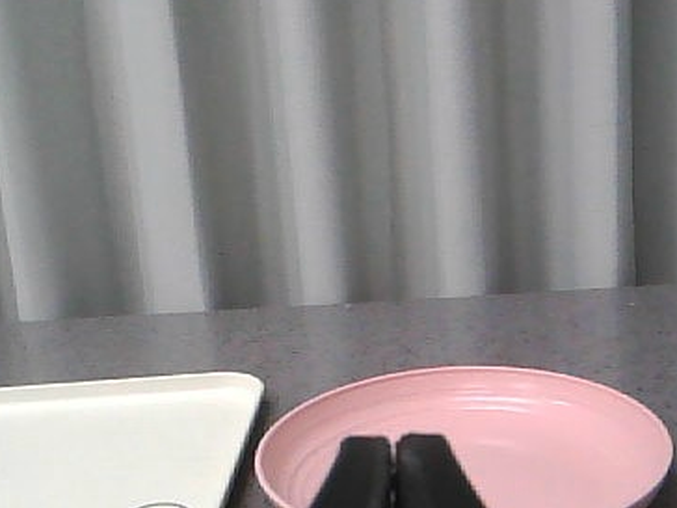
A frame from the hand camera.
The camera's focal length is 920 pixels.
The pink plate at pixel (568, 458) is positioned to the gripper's right.
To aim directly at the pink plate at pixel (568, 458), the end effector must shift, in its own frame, down.
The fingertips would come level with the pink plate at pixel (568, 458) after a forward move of 293mm.
